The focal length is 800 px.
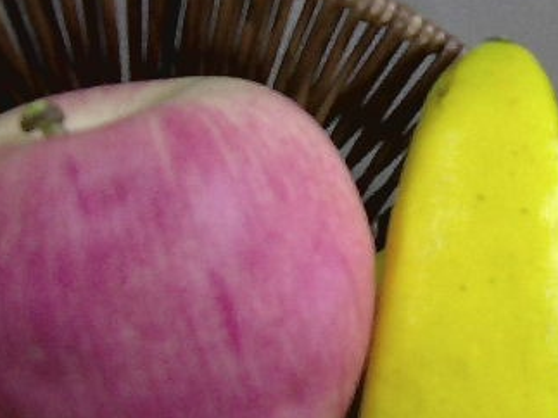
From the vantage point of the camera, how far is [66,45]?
0.160 m

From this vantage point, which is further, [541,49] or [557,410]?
[541,49]

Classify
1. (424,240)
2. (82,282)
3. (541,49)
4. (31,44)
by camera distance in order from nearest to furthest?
(82,282), (424,240), (31,44), (541,49)

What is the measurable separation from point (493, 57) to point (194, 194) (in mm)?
70

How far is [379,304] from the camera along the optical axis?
0.417ft

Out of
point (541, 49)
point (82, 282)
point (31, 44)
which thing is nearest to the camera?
point (82, 282)

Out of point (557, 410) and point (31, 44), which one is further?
point (31, 44)

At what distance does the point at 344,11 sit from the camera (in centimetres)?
17.0

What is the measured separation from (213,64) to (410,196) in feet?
0.198

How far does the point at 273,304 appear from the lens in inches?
4.37

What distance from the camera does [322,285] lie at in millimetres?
116

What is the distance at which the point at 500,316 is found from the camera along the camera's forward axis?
0.117m

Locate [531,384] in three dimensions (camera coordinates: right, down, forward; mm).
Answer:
(37, 26, 113)

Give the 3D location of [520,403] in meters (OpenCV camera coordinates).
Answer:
(0.035, 0.028, 0.112)

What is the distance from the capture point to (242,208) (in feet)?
0.366

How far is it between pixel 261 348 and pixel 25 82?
7.9 cm

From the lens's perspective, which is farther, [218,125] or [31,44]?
[31,44]

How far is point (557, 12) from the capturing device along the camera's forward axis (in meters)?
0.246

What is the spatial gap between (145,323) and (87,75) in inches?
2.95

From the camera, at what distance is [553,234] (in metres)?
0.122

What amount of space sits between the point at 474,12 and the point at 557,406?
15.1 centimetres

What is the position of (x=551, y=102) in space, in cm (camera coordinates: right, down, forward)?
(4.9, -1.9, 14.2)
